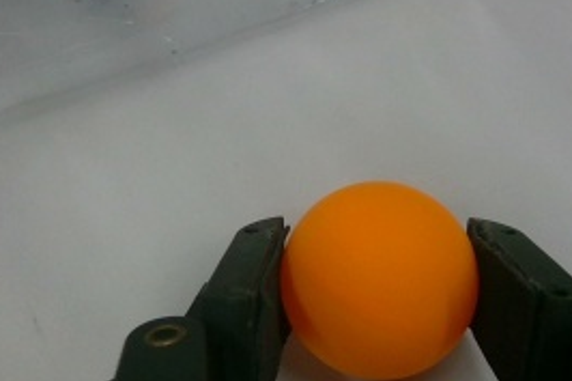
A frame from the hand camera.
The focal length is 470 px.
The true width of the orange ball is 3 centimetres.
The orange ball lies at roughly 7 centimetres from the camera.
